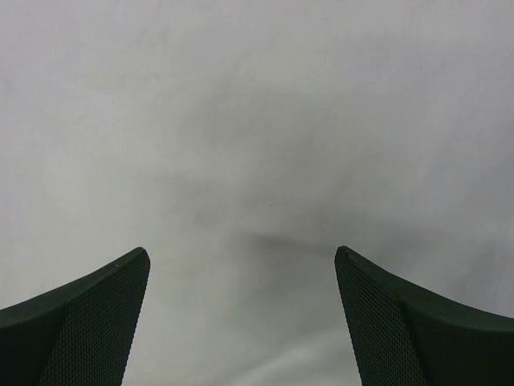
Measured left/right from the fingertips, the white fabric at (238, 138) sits 2 mm left.
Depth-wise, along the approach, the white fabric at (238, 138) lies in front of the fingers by 80 mm.
